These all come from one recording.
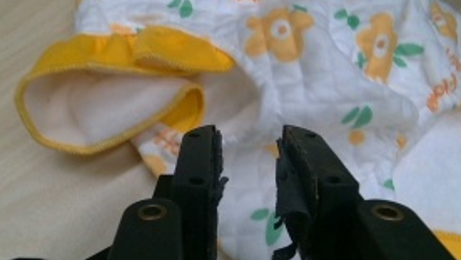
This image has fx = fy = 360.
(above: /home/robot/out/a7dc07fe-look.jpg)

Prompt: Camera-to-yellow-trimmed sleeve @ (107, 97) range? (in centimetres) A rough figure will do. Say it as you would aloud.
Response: fifteen centimetres

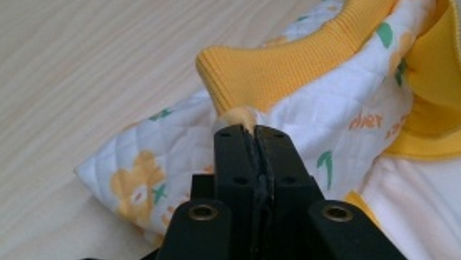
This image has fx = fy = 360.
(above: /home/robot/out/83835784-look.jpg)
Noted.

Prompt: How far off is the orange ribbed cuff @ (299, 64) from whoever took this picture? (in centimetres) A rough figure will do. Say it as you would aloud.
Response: twelve centimetres

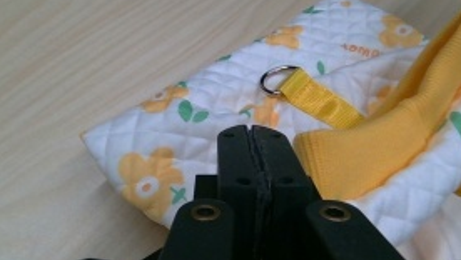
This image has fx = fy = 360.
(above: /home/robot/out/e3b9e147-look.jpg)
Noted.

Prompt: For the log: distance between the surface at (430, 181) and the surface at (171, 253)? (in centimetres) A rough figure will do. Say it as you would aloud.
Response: nine centimetres

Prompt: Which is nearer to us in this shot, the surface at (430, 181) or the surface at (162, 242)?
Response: the surface at (430, 181)

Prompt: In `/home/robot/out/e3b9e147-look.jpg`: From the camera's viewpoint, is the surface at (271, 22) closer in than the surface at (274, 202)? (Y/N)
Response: N

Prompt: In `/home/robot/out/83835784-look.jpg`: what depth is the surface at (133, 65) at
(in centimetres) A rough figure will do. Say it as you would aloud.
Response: twenty-three centimetres

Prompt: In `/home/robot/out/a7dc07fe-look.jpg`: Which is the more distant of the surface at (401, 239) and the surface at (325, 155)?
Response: the surface at (325, 155)

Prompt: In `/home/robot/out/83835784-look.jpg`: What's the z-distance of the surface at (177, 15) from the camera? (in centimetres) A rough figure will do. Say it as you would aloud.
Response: twenty-five centimetres

